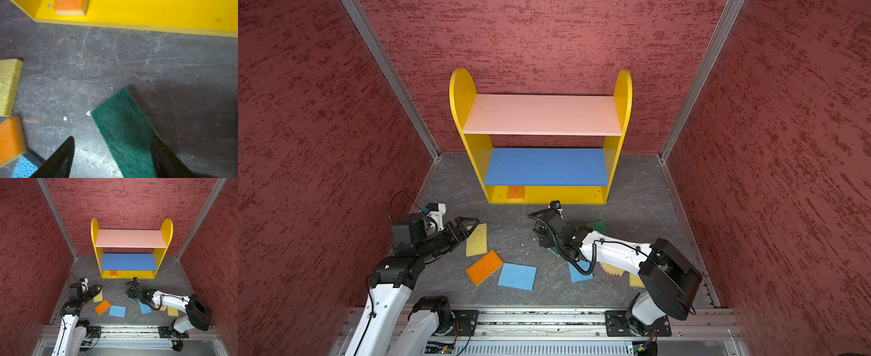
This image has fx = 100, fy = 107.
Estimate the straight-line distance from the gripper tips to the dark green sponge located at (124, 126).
Something like 6.3 centimetres.
